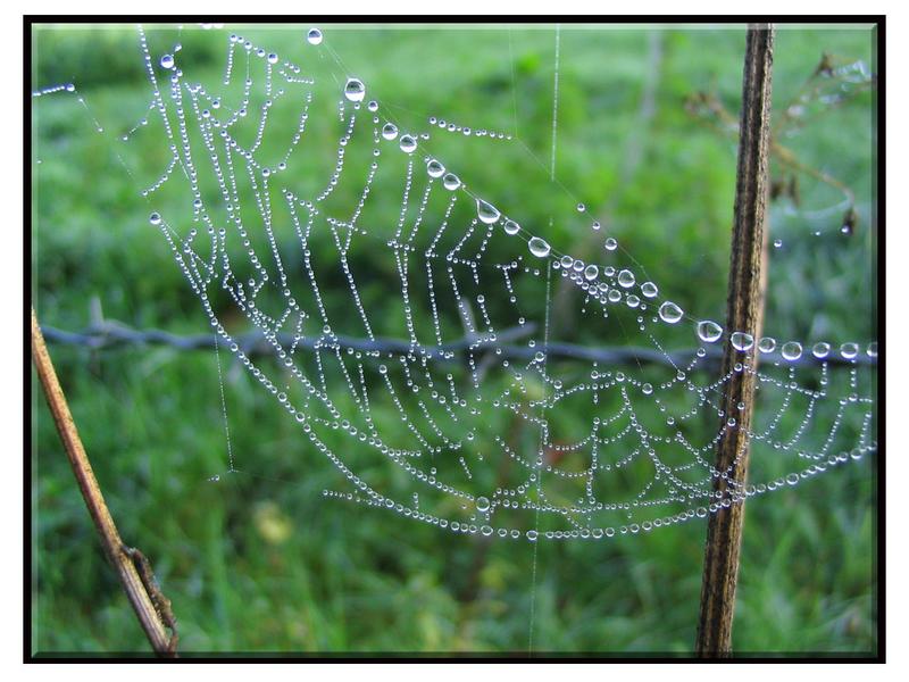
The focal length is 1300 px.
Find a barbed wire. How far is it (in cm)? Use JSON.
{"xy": [444, 354], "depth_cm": 29.6}
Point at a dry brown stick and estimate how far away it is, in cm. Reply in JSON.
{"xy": [741, 322], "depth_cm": 22.2}
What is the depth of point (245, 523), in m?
0.371
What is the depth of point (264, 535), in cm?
36.5
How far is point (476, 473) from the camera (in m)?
0.379
